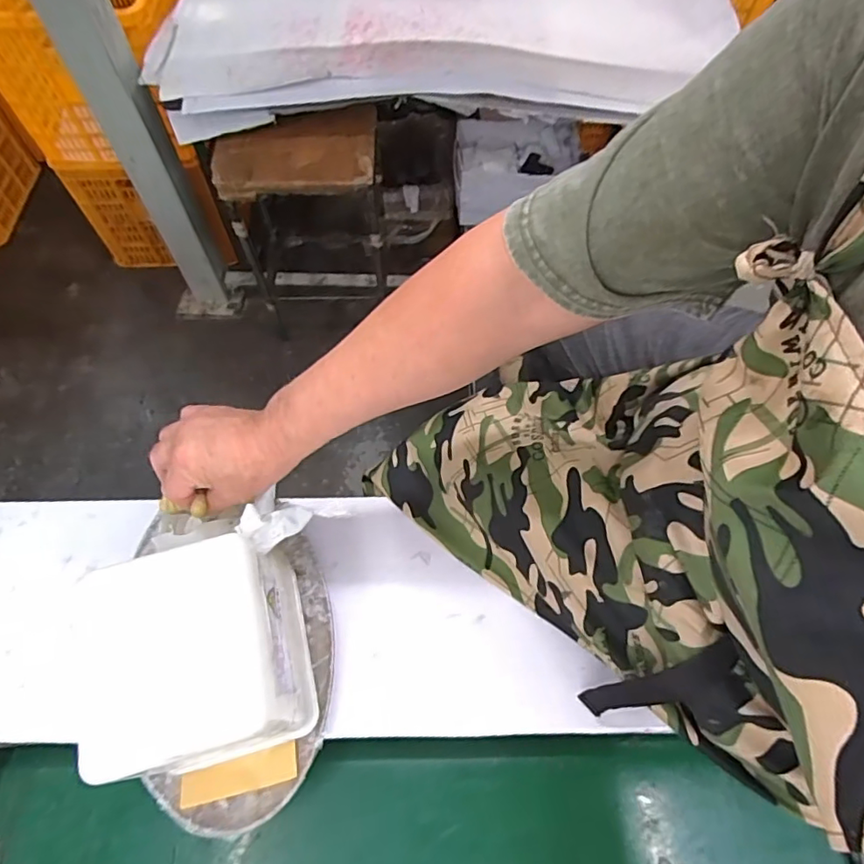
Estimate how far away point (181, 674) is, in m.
0.410
